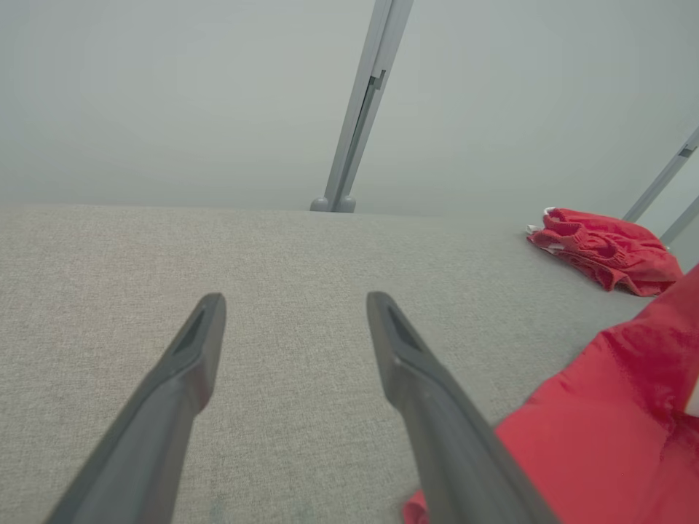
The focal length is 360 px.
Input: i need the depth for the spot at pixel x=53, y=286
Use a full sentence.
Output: The image puts the spot at pixel x=53, y=286 at a depth of 26 centimeters.
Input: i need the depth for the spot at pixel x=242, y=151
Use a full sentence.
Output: The image puts the spot at pixel x=242, y=151 at a depth of 66 centimeters.
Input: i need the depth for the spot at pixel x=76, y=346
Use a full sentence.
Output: The image puts the spot at pixel x=76, y=346 at a depth of 23 centimeters.
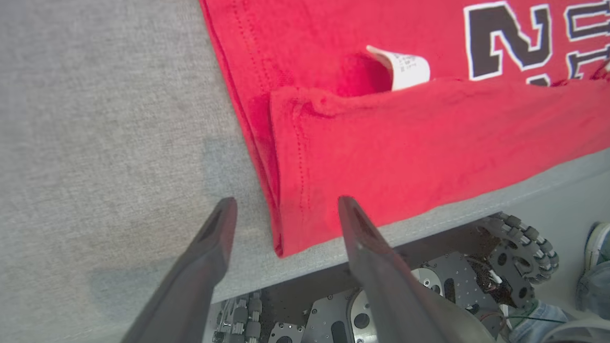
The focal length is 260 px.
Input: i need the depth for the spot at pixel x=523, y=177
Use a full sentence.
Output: The image puts the spot at pixel x=523, y=177 at a depth of 19 centimeters.
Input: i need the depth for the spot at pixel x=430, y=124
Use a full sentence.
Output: The image puts the spot at pixel x=430, y=124 at a depth of 15 centimeters.
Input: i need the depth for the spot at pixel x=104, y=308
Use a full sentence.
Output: The image puts the spot at pixel x=104, y=308 at a depth of 14 centimeters.
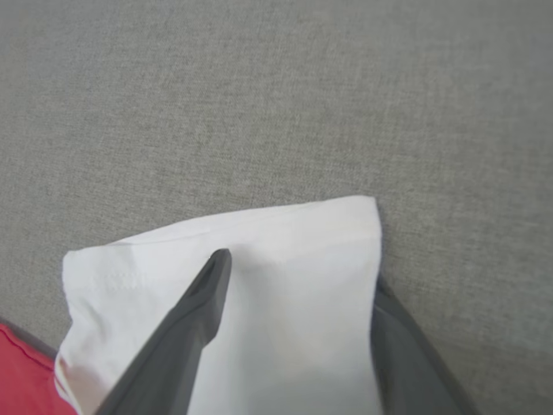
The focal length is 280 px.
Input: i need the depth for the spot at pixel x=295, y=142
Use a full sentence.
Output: The image puts the spot at pixel x=295, y=142 at a depth of 11 centimeters.
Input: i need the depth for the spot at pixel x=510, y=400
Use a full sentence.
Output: The image puts the spot at pixel x=510, y=400 at a depth of 8 centimeters.
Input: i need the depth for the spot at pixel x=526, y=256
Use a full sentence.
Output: The image puts the spot at pixel x=526, y=256 at a depth of 8 centimeters.
